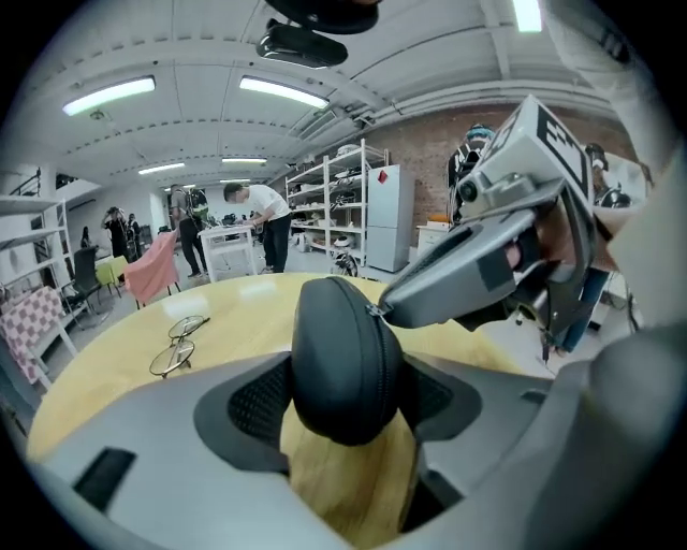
<question>Has the white table at <228, 232> got more than 7 ft of space between it and the camera?</question>
<answer>No.</answer>
<question>Could you estimate how far the surface at <441, 160> is from the camera? Give it in feet.</question>
<answer>6.0 ft.</answer>
<question>Need to know the nearer one: the surface at <360, 207> or the case at <345, 364>.</question>
<answer>The case at <345, 364>.</answer>
<question>the depth at the surface at <322, 131>? Give it in feet.</question>
<answer>8.5 ft.</answer>
<question>How far from the camera would you say the surface at <272, 140> is? Give it in feet.</question>
<answer>10.4 ft.</answer>
